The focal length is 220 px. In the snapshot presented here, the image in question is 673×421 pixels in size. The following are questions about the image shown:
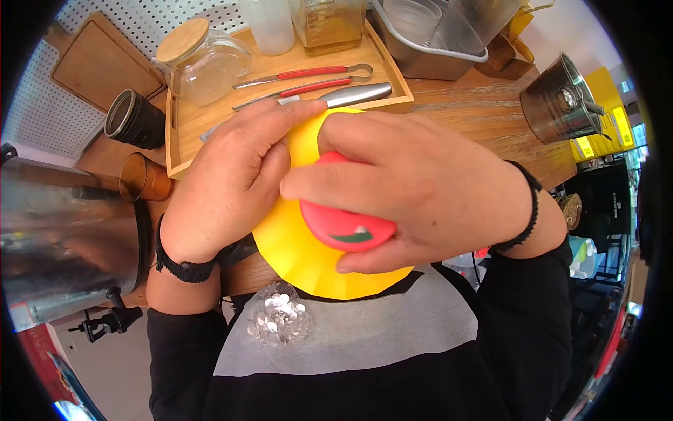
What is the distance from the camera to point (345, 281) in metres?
0.156

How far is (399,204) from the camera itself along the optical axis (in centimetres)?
9.1

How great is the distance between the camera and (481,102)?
0.290 meters

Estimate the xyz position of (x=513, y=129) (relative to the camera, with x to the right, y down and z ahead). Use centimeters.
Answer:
(38.2, -16.4, 28.5)

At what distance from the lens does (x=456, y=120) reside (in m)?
0.292

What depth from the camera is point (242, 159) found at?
114 millimetres

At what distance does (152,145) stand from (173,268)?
0.270 meters

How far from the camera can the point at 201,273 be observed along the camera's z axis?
14.7 cm

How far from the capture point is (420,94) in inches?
11.63

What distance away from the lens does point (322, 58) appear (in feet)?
0.961

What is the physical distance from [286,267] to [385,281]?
0.076 m

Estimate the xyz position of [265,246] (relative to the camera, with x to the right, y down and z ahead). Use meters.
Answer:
(-0.045, 0.027, 0.159)

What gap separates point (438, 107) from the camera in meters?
0.293

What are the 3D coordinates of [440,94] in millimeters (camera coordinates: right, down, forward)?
(199, -201, 294)
